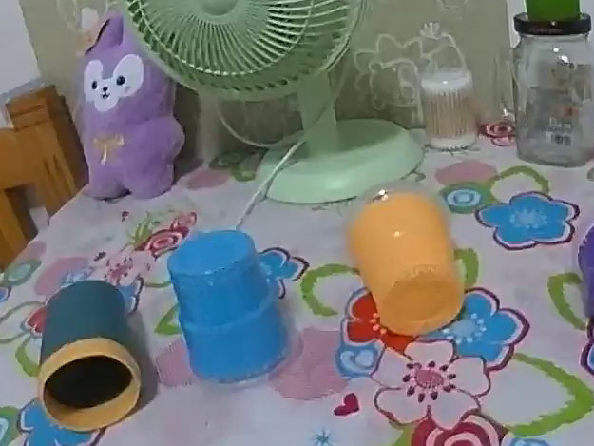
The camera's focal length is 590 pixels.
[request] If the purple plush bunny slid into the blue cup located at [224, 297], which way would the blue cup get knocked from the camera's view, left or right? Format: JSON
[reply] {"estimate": "right"}
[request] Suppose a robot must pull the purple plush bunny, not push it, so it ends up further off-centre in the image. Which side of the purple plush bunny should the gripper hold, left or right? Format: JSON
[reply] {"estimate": "left"}
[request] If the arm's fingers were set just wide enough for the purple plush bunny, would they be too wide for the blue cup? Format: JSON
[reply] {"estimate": "yes"}
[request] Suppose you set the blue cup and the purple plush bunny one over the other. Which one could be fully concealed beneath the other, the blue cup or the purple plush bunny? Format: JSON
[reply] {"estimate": "the blue cup"}
